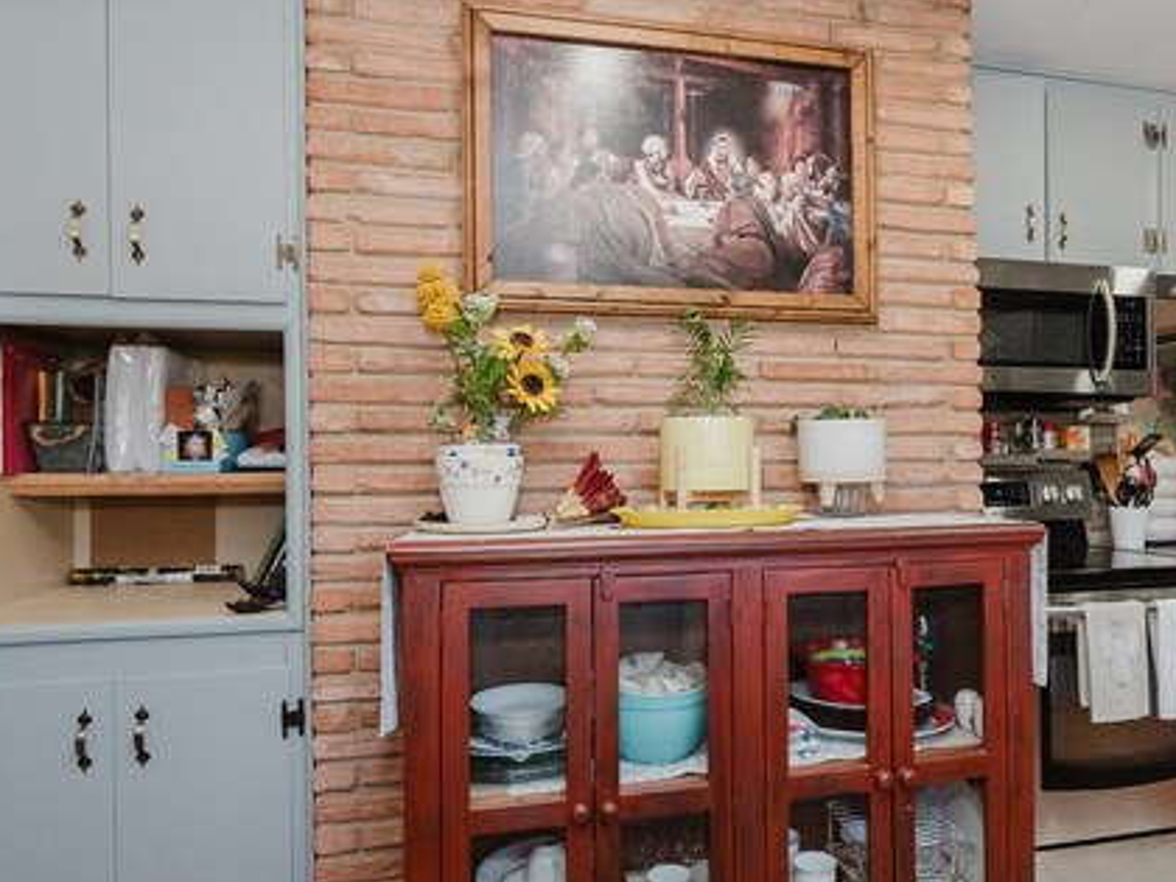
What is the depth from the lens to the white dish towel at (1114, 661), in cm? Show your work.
Edge pixels: (1112, 601), (1118, 723)
True span parallel to the image plane ≈ 33.5 cm
Apparent span = √((1118 − 1112)² + (723 − 601)²) = 122 px
Focal length ≈ 910 px
Depth = focal length × true span ÷ apparent span = 910 × 33.5 ÷ 122 = 249.9 cm
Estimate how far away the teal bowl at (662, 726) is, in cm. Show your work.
Edge pixels: (618, 726), (706, 726)
True span parallel to the image plane ≈ 17.7 cm
Apparent span = 706 − 618 = 88 px
Depth = focal length × true span ÷ apparent span = 910 × 17.7 ÷ 88 = 183.0 cm
